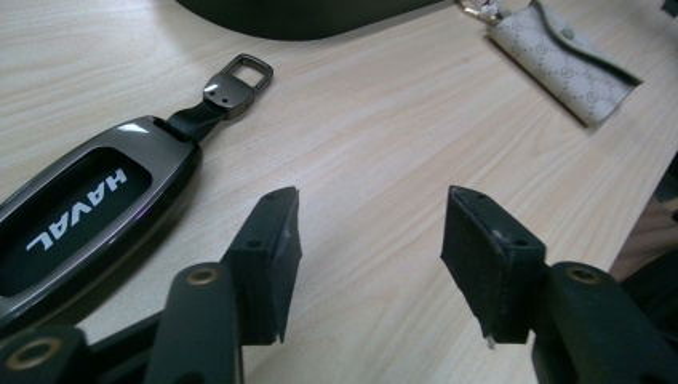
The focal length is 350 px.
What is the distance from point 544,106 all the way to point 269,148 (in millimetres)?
202

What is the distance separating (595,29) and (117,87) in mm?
412

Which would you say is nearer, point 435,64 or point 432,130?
point 432,130

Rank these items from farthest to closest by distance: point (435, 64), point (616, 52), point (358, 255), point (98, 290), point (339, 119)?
point (616, 52) → point (435, 64) → point (339, 119) → point (358, 255) → point (98, 290)

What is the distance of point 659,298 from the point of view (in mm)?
224

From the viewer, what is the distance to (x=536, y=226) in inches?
7.35

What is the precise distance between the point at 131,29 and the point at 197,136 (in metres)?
0.082

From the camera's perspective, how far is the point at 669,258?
237 mm

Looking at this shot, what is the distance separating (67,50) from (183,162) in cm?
9.1

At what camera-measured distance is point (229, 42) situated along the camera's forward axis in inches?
7.49

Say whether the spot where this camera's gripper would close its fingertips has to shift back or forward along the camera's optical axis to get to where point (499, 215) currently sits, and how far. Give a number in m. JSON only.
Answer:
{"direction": "back", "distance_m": 0.029}

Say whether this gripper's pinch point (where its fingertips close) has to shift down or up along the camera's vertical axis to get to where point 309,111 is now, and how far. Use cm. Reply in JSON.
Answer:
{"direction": "up", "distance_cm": 4.9}

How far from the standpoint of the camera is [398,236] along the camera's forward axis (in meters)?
0.160

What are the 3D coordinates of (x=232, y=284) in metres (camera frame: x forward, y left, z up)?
(0.068, 0.021, -0.018)

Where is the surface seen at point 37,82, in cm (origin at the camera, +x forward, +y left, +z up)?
(14.7, 12.9, 4.7)

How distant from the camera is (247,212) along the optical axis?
14.6 cm

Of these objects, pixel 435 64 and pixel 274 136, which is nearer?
pixel 274 136

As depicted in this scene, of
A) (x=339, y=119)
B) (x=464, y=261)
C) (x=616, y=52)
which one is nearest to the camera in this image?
(x=464, y=261)

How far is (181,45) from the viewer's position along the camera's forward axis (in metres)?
0.180

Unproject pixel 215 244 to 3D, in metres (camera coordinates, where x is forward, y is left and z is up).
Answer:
(0.136, 0.048, -0.021)

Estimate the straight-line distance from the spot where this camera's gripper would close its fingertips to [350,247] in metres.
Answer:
0.043

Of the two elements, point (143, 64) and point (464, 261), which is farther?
point (143, 64)

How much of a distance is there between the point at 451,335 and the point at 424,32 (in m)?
0.203

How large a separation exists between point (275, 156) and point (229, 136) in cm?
2.3

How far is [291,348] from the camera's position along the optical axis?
0.125 metres

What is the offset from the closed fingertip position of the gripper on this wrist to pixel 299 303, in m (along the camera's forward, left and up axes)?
(0.021, 0.025, -0.037)

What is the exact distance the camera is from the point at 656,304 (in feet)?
0.731
